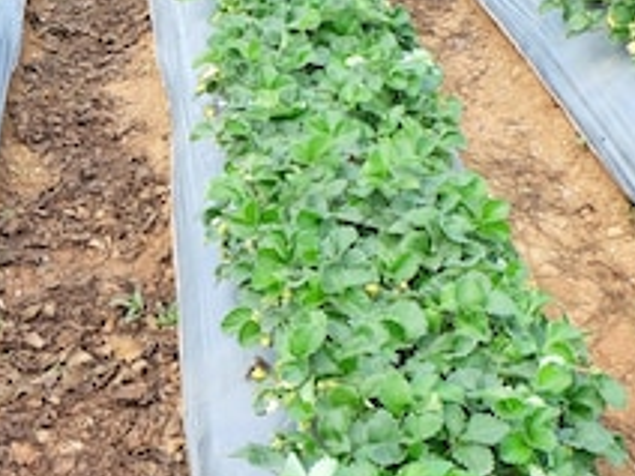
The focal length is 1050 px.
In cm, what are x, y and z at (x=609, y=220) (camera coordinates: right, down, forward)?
(130, -9, 523)

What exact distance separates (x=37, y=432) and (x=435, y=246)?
1594mm

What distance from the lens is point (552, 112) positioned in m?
6.00

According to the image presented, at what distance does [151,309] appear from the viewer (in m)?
4.47

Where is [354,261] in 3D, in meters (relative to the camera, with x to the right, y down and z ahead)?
(0.11, 0.07, 3.40)

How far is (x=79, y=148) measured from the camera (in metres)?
5.66

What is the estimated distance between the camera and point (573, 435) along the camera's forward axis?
9.84 ft

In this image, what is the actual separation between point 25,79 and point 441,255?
3559 mm

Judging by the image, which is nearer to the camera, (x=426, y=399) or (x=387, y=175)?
(x=426, y=399)

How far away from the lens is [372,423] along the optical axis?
2.79m

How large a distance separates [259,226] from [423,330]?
80 centimetres

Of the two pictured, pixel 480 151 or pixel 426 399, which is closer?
pixel 426 399

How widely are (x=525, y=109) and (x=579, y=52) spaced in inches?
15.5

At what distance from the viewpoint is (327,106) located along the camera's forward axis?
4.39 meters

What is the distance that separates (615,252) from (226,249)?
2012 mm

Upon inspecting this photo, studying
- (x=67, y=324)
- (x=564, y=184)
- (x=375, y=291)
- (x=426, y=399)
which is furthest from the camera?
(x=564, y=184)

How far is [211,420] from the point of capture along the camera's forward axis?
3.61m

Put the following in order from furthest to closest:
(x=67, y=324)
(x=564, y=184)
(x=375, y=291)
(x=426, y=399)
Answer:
(x=564, y=184)
(x=67, y=324)
(x=375, y=291)
(x=426, y=399)

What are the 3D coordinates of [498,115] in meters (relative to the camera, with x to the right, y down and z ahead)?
(0.95, -0.67, 6.06)

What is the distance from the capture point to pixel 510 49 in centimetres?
663

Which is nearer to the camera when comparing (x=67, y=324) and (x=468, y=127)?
(x=67, y=324)

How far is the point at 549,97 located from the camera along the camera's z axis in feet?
20.0

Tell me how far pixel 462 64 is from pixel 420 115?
7.11 ft
